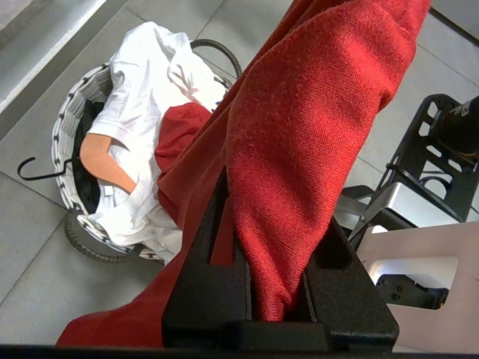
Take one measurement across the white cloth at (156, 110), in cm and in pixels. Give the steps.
Real span: about 40.0 cm
Opposite edges: (118, 245), (179, 33)
Apparent span = sqrt((179 - 118)^2 + (245 - 33)^2) = 221 px
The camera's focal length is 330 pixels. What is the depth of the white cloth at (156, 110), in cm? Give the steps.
Distance = focal length * real span / apparent span = 330 * 40.0 / 221 = 59.7 cm
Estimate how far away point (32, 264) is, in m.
0.78
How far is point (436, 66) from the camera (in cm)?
133.3
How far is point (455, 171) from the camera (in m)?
0.60
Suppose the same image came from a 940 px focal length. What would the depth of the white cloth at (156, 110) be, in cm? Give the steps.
Distance = focal length * real span / apparent span = 940 * 40.0 / 221 = 170.1 cm
